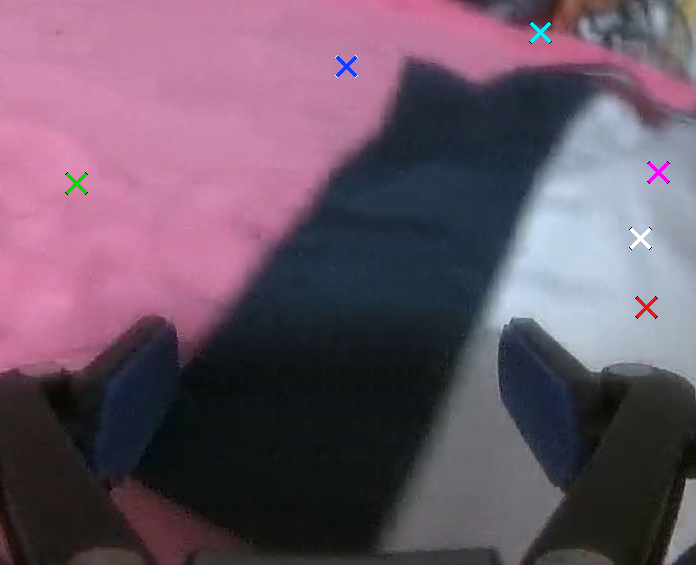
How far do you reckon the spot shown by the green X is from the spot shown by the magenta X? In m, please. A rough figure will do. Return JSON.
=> {"answer_m": 0.18}
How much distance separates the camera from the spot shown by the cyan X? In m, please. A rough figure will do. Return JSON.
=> {"answer_m": 0.51}
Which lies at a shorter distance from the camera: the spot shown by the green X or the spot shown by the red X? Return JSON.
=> {"answer": "spot shown by the red X"}
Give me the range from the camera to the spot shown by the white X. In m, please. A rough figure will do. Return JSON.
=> {"answer_m": 0.21}
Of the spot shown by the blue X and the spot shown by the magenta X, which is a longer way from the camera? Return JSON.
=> {"answer": "spot shown by the blue X"}
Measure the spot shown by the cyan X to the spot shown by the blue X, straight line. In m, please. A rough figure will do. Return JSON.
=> {"answer_m": 0.20}
